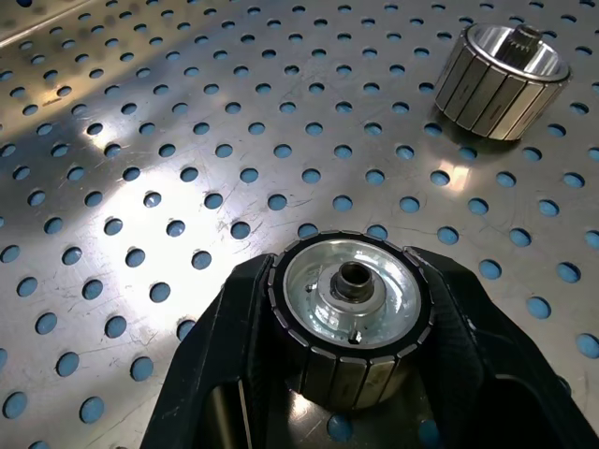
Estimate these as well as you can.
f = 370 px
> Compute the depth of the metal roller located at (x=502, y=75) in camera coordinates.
0.112 meters
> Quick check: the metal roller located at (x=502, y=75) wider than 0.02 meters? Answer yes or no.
yes
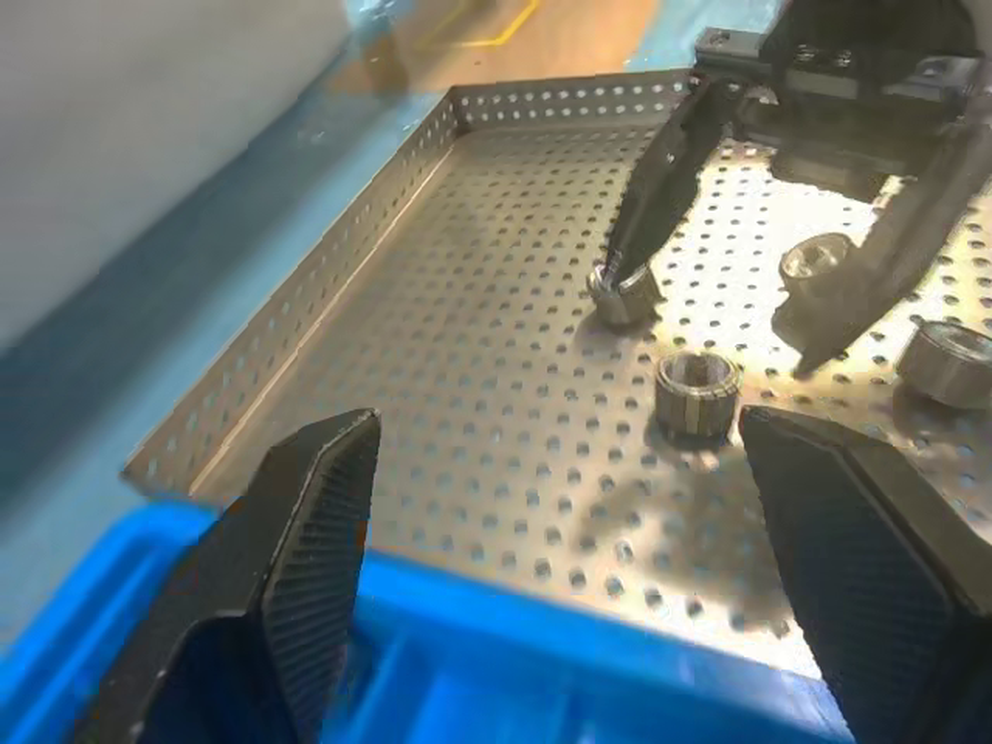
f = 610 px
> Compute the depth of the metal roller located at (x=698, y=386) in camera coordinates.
0.275 meters
